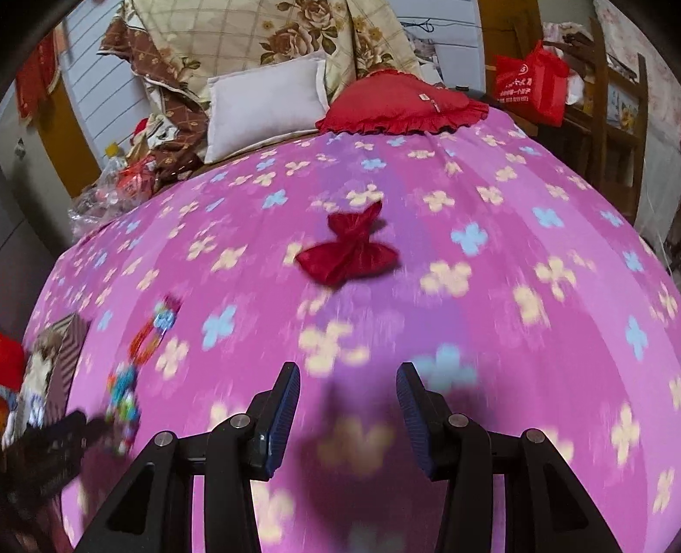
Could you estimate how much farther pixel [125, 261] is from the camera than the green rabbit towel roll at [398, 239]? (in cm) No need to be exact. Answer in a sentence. No green rabbit towel roll in view, so I can't say.
Between pixel [171, 186] and pixel [434, 314], which is further from where the shot was taken? Tell me briefly. That's pixel [171, 186].
Pixel [553, 221] from pixel [156, 164], distance? (in cm) No need to be exact. Tell me briefly. About 104 cm, straight-line.
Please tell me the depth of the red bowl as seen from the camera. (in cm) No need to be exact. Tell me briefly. I don't see any red bowl in this image.
